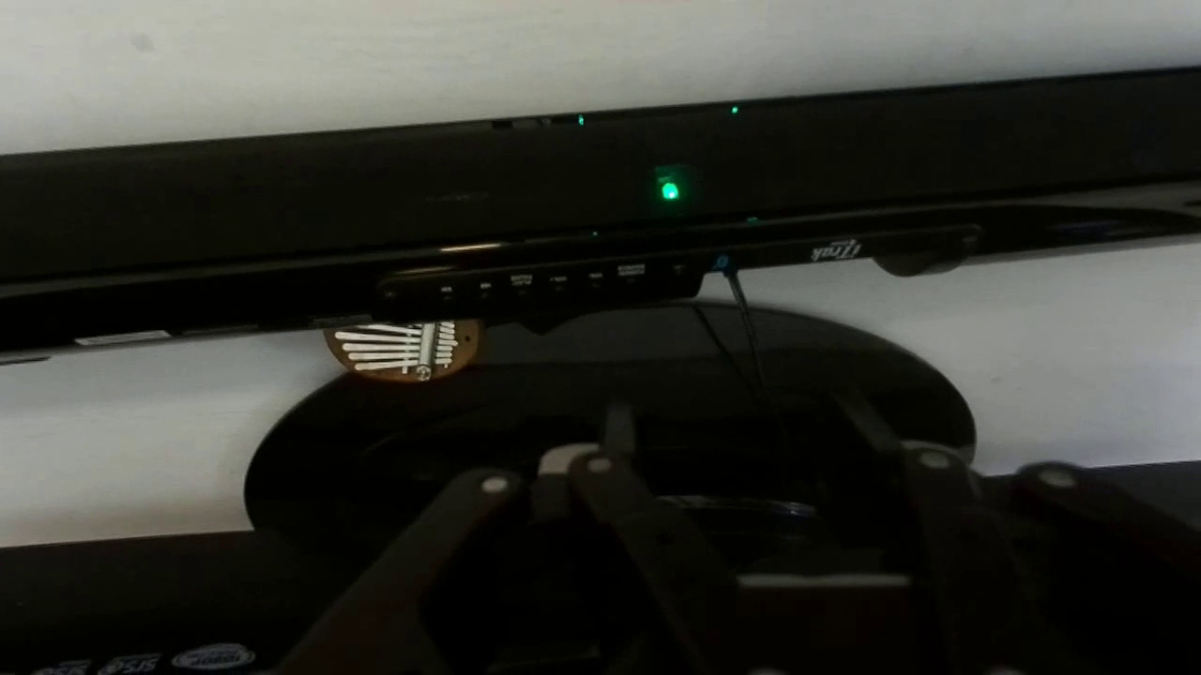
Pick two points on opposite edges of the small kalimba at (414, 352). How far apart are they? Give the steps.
Physical span ≈ 6.4 cm
Opposite edges: (335, 356), (478, 349)
Span in pixels = √((478 − 335)² + (356 − 349)²) = 143 px
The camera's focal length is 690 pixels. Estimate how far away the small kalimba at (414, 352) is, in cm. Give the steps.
Distance from the camera = focal length × physical span ÷ span in pixels = 690 × 6.4 ÷ 143 = 30.9 cm
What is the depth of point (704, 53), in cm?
28.7
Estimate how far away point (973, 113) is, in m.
0.269
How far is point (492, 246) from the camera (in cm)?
23.7
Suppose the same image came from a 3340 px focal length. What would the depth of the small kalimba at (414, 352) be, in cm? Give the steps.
Distance from the camera = focal length × physical span ÷ span in pixels = 3340 × 6.4 ÷ 143 = 149.5 cm
